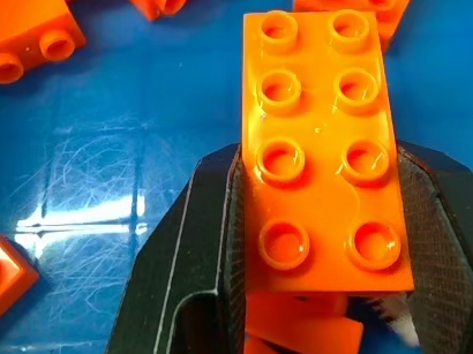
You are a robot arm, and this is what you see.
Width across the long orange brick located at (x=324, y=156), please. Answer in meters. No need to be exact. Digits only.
0.03
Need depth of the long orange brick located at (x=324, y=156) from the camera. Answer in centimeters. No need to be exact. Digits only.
9
